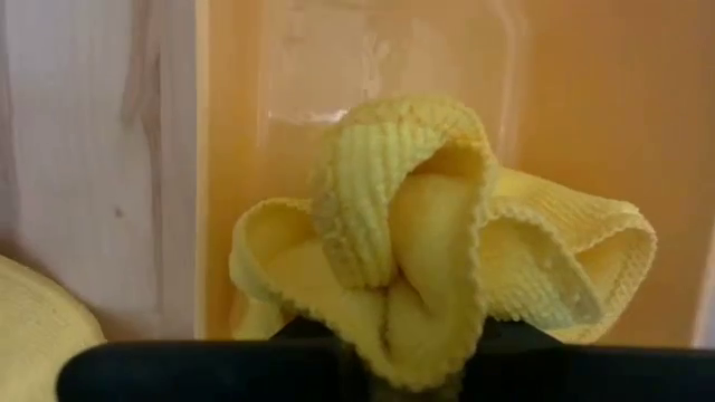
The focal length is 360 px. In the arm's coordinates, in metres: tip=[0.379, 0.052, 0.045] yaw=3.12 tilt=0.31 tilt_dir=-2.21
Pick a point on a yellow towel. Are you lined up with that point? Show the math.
Yellow towel: pixel (436, 240)
Spot straight below the gripper: (371, 239)
Offset right in the image ≈ -0.005 m, ignoring height (the point only appears right of the landing spot because of the viewpoint)
Offset up in the image ≈ 0.016 m
Image right, in the arm's axes = (cos(yaw), sin(yaw)) = (cos(3.12), sin(3.12)) = (-1.000, 0.022)
Image up, in the arm's axes = (-sin(yaw), cos(yaw)) = (-0.022, -1.000)
Move = offset right × image right + offset up × image up = -0.005 × (-1.000, 0.022) + 0.016 × (-0.022, -1.000) = (0.005, -0.016) m
Target = tip + move = (0.379, 0.052) + (0.005, -0.016) = (0.384, 0.036) m
Length of the move = √(0.005² + (-0.016)²) = 0.017 m
Lined up (within 0.02 m)? 0.017 < 0.02, so yes
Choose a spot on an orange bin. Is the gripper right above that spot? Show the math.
Orange bin: pixel (306, 54)
Spot straight below the gripper: (371, 239)
Offset right in the image ≈ -0.025 m
Offset up in the image ≈ 0.070 m
Image right, in the arm's axes = (cos(yaw), sin(yaw)) = (cos(3.12), sin(3.12)) = (-1.000, 0.022)
Image up, in the arm's axes = (-sin(yaw), cos(yaw)) = (-0.022, -1.000)
Move = offset right × image right + offset up × image up = -0.025 × (-1.000, 0.022) + 0.070 × (-0.022, -1.000) = (0.023, -0.071) m
Target = tip + move = (0.379, 0.052) + (0.023, -0.071) = (0.402, -0.019) m
Length of the move = √(0.023² + (-0.071)²) = 0.075 m
Lined up (within 0.02 m)? 0.075 ≥ 0.02, so no
